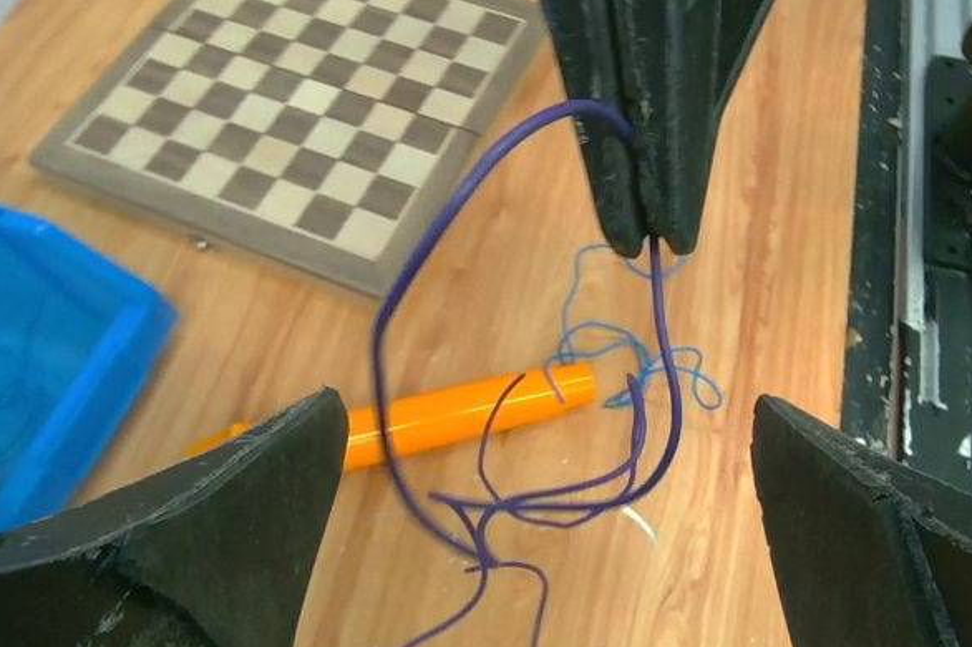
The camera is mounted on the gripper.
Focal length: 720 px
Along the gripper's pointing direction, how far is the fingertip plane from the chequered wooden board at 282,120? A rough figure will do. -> approximately 36 centimetres
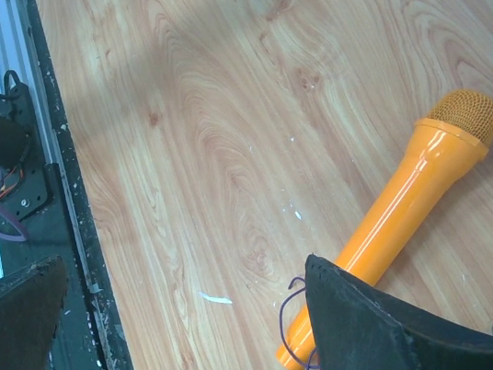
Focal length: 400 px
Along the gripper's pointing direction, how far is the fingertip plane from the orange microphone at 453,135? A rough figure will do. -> approximately 12 centimetres
